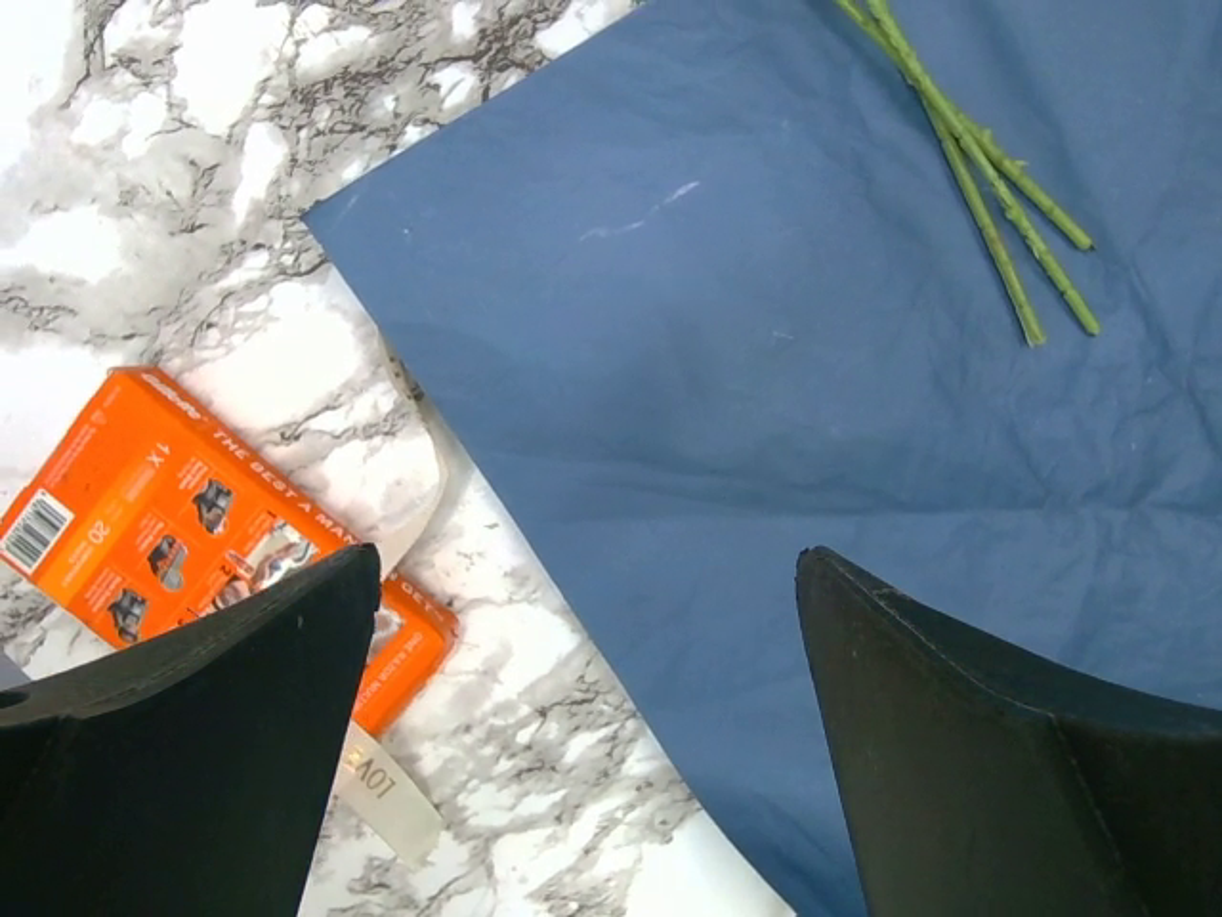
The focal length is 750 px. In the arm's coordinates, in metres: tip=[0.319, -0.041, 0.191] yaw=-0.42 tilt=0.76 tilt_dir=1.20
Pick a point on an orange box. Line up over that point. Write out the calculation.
Orange box: pixel (155, 520)
Where the gripper would land: (619, 463)
Offset right in the picture ~ -0.192 m
Offset up in the picture ~ -0.022 m
Picture right, in the arm's axes = (cos(yaw), sin(yaw)) = (cos(-0.42), sin(-0.42)) = (0.913, -0.408)
Picture up, in the arm's axes = (-sin(yaw), cos(yaw)) = (0.408, 0.913)
Move = offset right * picture right + offset up * picture up = -0.192 * (0.913, -0.408) + (-0.022) * (0.408, 0.913) = (-0.184, 0.058) m
New position = tip + move = (0.319, -0.041) + (-0.184, 0.058) = (0.135, 0.017) m
Distance to move = sqrt((-0.184)**2 + 0.058**2) = 0.193 m
Lined up already (within 0.02 m)? 0.193 >= 0.02, so no
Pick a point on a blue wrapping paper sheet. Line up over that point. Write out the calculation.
Blue wrapping paper sheet: pixel (684, 281)
Where the gripper would land: (619, 463)
Offset right in the picture ~ 0.027 m
Offset up in the picture ~ 0.075 m
Picture right, in the arm's axes = (cos(yaw), sin(yaw)) = (cos(-0.42), sin(-0.42)) = (0.913, -0.408)
Picture up, in the arm's axes = (-sin(yaw), cos(yaw)) = (0.408, 0.913)
Move = offset right * picture right + offset up * picture up = 0.027 * (0.913, -0.408) + 0.075 * (0.408, 0.913) = (0.055, 0.057) m
New position = tip + move = (0.319, -0.041) + (0.055, 0.057) = (0.374, 0.016) m
Distance to move = sqrt(0.055**2 + 0.057**2) = 0.079 m
Lined up already (within 0.02 m)? 0.079 >= 0.02, so no
